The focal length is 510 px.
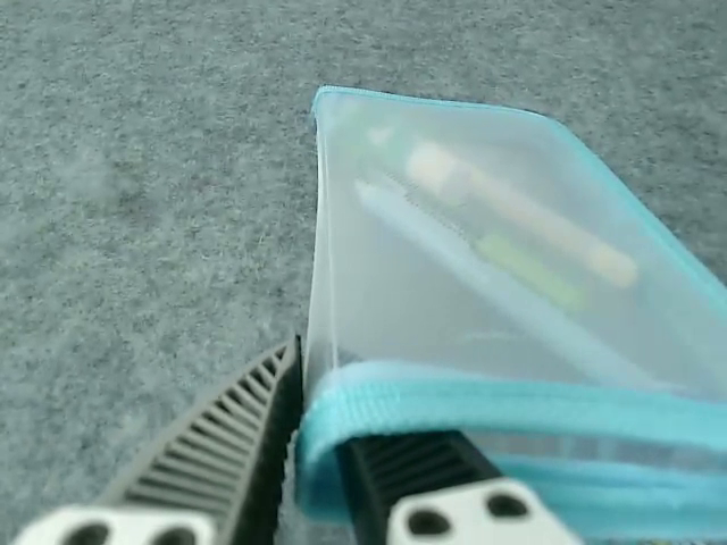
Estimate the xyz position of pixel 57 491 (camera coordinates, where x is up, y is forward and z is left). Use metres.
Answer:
(-0.074, 0.174, 0.103)

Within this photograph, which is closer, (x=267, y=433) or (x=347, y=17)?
(x=267, y=433)

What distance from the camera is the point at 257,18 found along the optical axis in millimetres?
316

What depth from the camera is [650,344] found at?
20.6cm

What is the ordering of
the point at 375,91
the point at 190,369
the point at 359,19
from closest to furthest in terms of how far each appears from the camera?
1. the point at 190,369
2. the point at 375,91
3. the point at 359,19

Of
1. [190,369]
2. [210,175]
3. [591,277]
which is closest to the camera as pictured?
[190,369]

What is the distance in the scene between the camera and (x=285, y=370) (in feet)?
0.379

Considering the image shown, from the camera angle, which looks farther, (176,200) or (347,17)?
(347,17)

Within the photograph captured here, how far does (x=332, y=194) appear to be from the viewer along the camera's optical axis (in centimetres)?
23.5

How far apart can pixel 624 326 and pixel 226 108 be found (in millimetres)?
221

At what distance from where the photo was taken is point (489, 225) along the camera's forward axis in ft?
0.772

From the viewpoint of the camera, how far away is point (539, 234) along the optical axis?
0.236 metres

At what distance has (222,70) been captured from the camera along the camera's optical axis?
29.1cm

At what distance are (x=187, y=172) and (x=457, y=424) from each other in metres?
0.203

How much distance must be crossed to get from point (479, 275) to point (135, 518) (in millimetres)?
173

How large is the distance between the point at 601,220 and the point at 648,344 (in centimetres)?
6.4

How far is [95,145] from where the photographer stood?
0.258 m

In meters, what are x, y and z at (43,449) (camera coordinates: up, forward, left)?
(-0.062, 0.182, 0.113)

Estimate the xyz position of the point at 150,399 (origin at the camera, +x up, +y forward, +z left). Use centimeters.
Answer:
(-4.7, 19.2, 7.9)

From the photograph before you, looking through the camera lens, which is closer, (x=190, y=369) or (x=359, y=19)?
(x=190, y=369)

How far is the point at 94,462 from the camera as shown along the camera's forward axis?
0.179 meters

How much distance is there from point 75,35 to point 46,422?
23.2cm

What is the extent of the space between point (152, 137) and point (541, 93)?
0.215m
